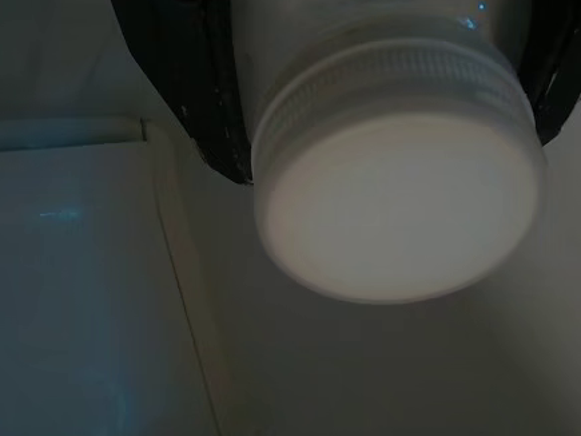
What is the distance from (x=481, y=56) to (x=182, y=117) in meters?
0.043

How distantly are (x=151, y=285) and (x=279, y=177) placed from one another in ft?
0.956

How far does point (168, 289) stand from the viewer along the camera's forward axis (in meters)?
0.344

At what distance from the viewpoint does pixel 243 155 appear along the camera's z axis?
85 millimetres

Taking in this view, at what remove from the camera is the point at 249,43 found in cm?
7.5

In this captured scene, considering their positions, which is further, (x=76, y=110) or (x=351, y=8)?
(x=76, y=110)

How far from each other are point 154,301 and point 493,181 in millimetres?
302

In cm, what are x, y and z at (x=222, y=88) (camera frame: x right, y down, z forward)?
(-1.0, -1.8, 7.7)

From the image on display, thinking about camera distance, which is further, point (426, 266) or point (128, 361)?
point (128, 361)

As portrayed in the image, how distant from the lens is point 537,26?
0.244ft

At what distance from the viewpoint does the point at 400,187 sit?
0.208 feet

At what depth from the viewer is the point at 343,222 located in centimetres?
6.7

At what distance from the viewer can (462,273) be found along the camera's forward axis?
2.92 inches

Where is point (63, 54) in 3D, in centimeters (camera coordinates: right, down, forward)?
(-10.9, -7.9, 26.4)

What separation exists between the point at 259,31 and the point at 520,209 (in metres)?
0.042

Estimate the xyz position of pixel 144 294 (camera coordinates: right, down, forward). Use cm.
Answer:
(-9.0, 4.8, 33.5)

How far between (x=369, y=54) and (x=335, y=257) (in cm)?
2.6

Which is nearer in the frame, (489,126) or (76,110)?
(489,126)

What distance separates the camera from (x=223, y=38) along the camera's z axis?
0.074 metres

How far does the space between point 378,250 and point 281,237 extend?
0.013 meters

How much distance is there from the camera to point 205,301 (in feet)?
1.159
